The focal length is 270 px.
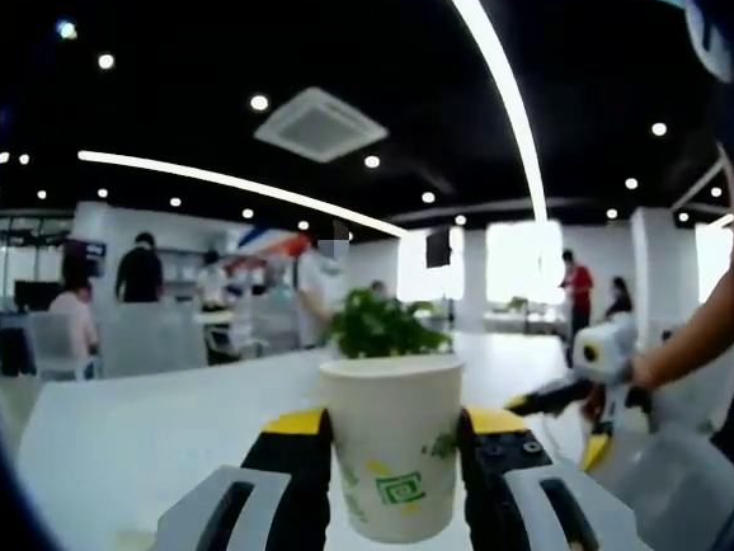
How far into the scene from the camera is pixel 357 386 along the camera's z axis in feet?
0.285

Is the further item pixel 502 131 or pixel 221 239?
pixel 221 239

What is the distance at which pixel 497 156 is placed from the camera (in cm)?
292.8

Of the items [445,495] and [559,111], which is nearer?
[445,495]

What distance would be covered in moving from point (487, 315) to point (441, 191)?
2207 mm

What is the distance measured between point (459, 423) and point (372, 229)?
6.374 metres

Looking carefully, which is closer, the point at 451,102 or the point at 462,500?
the point at 462,500

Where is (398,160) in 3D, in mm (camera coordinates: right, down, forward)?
(386, -1516, 3322)

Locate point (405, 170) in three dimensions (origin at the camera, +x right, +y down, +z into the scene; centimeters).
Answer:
(52.6, -148.8, 360.5)

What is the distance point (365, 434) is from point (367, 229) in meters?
6.381

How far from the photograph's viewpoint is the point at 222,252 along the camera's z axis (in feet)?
15.100

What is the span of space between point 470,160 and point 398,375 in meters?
3.674

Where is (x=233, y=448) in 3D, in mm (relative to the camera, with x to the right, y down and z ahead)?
(-263, 319, 388)

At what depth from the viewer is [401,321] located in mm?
725

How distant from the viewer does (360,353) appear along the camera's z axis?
74.0 centimetres

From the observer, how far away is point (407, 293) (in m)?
5.862

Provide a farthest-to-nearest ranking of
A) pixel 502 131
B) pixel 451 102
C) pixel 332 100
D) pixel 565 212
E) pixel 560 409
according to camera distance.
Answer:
1. pixel 565 212
2. pixel 502 131
3. pixel 451 102
4. pixel 332 100
5. pixel 560 409

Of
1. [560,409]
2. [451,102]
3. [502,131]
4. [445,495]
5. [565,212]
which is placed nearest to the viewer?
[445,495]

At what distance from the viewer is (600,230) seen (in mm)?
3547

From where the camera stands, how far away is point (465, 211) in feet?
15.137

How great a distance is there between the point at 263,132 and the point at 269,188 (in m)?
1.536

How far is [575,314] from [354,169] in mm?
3528

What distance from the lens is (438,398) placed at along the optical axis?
3.35 inches
